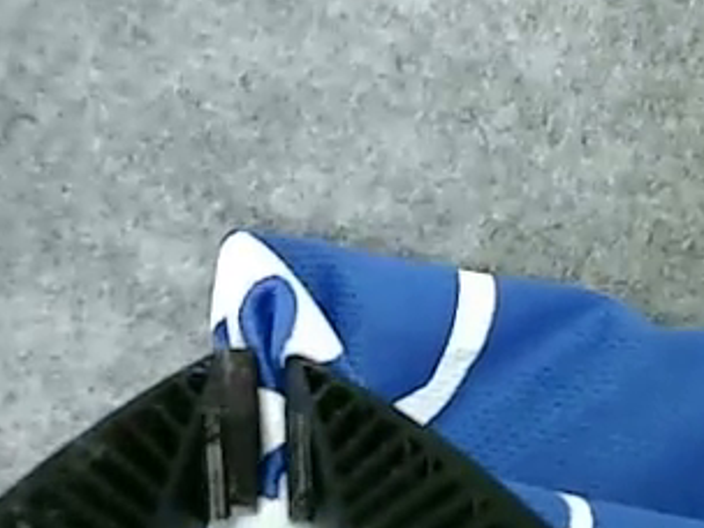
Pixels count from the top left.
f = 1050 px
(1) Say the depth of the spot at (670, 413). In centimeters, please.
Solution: Around 13.3 cm.
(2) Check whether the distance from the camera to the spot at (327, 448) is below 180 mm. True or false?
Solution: True.
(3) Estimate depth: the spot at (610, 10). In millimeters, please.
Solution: Around 149 mm.
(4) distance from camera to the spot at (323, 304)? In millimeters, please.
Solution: Around 130 mm.
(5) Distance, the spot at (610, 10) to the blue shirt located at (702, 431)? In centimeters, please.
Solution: Around 5.9 cm.
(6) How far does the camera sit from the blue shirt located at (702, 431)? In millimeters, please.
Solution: Around 133 mm.
